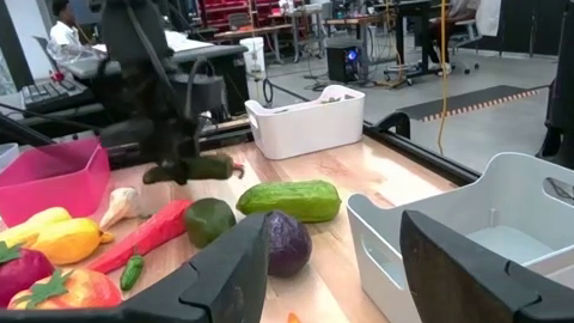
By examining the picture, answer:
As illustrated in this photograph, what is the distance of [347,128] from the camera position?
677 millimetres

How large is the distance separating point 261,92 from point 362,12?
1.577m

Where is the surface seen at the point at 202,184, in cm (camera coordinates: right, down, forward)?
(-12.7, 3.5, 59.6)

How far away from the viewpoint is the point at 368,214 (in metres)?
0.341

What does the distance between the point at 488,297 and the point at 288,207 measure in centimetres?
38.2

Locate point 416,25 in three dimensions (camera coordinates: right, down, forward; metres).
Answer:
(1.457, -1.522, 4.298)

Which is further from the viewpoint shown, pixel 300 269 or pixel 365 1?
pixel 365 1

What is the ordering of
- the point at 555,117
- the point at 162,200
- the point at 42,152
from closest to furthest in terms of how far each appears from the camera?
1. the point at 162,200
2. the point at 42,152
3. the point at 555,117

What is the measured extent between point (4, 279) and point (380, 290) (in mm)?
312

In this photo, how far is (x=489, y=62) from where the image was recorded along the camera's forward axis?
16.611 ft

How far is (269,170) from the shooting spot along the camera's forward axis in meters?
0.615

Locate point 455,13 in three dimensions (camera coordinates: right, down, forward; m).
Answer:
(1.839, -1.615, 4.170)

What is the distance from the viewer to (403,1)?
403.0cm

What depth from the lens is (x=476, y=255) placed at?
76 mm

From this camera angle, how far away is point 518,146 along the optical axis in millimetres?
2695

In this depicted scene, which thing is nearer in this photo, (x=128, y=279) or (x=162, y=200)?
(x=128, y=279)

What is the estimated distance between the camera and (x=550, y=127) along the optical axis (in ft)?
8.316

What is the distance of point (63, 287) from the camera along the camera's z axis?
0.295 meters

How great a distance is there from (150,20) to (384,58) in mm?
4831

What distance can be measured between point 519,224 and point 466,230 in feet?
0.171

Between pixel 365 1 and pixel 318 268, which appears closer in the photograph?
pixel 318 268

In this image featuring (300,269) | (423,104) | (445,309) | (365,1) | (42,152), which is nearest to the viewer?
(445,309)

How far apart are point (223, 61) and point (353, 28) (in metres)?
3.925
